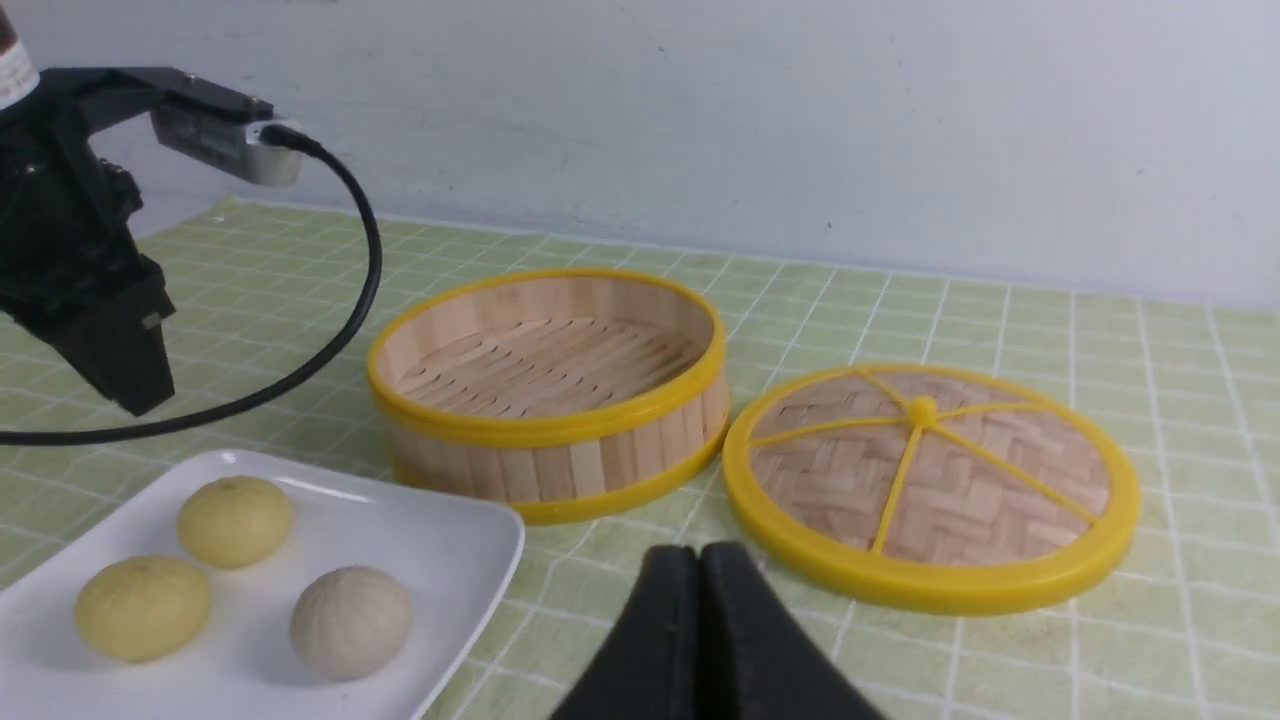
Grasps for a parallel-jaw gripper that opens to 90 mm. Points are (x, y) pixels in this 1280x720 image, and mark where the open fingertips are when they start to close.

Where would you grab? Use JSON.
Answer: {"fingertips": [[164, 568], [313, 506]]}

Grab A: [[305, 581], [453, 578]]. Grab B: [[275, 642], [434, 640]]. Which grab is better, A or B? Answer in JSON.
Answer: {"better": "B", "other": "misses"}

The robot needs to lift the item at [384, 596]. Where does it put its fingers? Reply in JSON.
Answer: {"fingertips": [[279, 646], [433, 630]]}

